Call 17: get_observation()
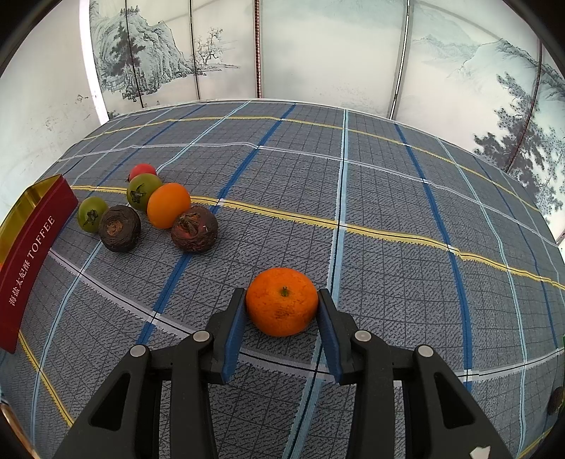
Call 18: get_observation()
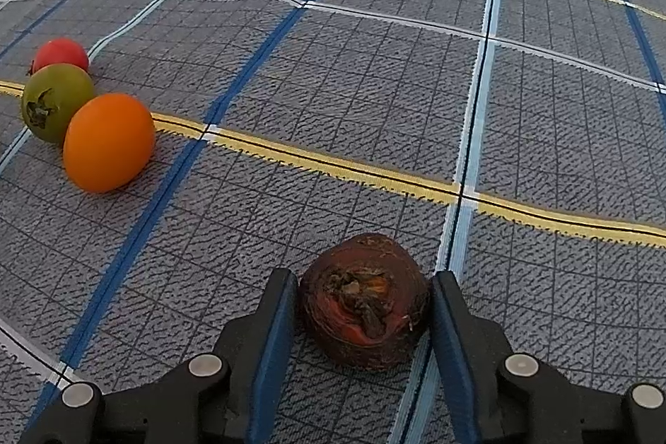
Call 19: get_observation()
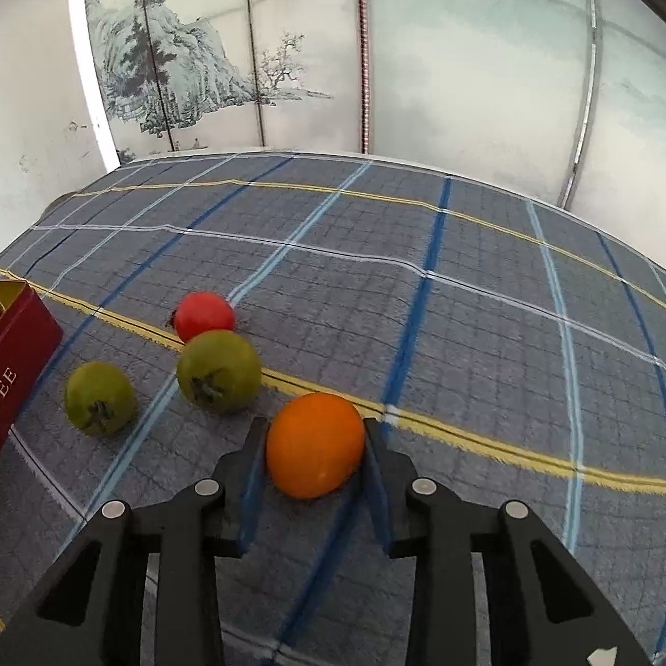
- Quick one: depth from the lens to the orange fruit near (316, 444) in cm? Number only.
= 9.5
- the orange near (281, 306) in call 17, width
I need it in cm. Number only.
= 3.7
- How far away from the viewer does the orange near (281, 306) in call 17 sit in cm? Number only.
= 9.8
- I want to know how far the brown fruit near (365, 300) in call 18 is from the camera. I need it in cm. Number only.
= 10.4
